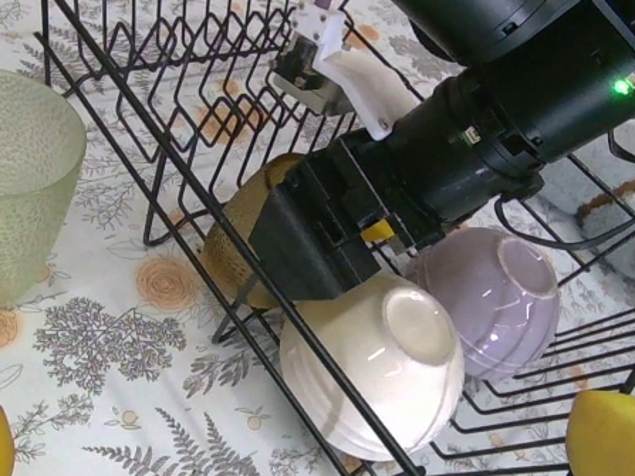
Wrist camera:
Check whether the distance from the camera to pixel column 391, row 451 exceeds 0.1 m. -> yep
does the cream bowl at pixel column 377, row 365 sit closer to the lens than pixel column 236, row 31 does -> yep
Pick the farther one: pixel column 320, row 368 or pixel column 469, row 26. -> pixel column 320, row 368
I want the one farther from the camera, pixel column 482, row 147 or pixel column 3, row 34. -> pixel column 3, row 34
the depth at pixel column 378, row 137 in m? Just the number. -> 0.257
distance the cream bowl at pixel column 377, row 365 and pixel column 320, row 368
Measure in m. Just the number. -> 0.031
